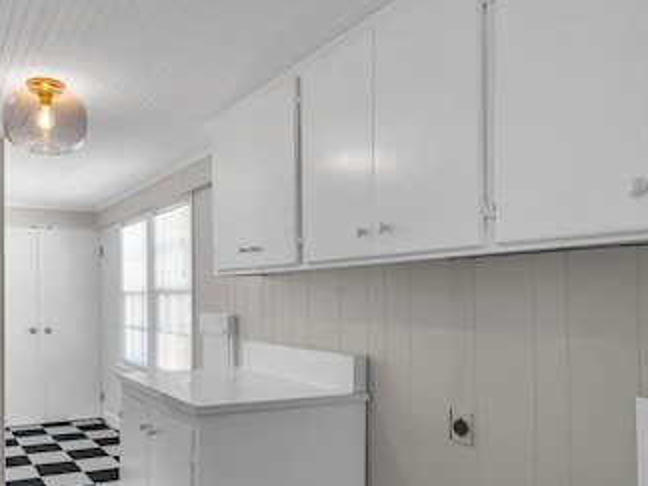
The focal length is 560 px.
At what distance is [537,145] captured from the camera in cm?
151

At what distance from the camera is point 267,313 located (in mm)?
3000

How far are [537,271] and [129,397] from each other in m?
1.78

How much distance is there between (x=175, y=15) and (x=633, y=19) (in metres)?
1.30

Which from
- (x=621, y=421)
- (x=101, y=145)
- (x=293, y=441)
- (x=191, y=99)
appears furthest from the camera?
(x=101, y=145)

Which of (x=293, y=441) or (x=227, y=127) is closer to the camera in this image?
(x=293, y=441)

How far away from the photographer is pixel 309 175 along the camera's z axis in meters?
2.23

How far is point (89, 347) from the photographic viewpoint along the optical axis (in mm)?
5208

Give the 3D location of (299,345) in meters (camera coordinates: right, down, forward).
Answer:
(-0.14, 0.51, 2.75)

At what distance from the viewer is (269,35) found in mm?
2124

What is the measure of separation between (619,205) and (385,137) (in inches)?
29.9

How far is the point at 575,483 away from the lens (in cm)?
172

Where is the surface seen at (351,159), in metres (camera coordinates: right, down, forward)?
(0.07, -0.29, 2.05)

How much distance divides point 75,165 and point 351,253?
2.56 m

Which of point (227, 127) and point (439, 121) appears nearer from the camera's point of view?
point (439, 121)

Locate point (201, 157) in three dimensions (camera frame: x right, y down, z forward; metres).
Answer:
(-0.82, -0.56, 3.61)

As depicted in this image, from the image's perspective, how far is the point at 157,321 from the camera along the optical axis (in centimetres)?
433

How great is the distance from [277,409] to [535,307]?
0.93m

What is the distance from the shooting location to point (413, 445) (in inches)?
85.2

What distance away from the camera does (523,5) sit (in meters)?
1.58

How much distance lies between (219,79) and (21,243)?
11.6 feet

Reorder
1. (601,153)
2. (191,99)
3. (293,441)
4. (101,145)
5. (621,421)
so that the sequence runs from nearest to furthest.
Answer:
(601,153)
(621,421)
(293,441)
(191,99)
(101,145)

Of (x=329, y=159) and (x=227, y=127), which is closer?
(x=329, y=159)
